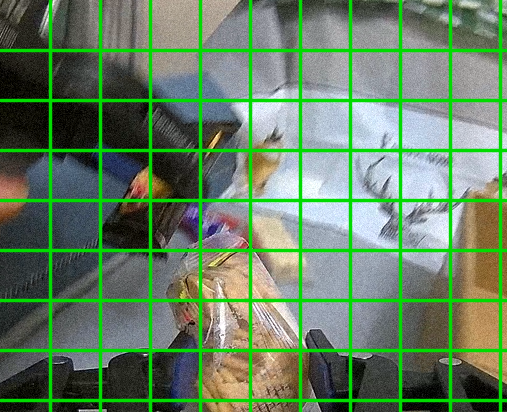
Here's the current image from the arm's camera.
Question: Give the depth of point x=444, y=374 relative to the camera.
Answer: Depth: 7.9 centimeters.

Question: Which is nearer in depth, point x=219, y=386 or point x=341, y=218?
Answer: Point x=219, y=386, I think.

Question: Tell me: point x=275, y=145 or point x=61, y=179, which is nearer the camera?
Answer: It looks like point x=61, y=179 is nearer.

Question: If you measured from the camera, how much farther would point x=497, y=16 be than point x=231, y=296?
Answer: Roughly 40.5 centimeters.

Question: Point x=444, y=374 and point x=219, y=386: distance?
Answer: Straight line: 6.7 centimeters.

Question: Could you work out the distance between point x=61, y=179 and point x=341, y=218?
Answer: Roughly 39.0 centimeters.

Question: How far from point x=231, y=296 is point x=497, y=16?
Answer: I get 68.0 centimeters.

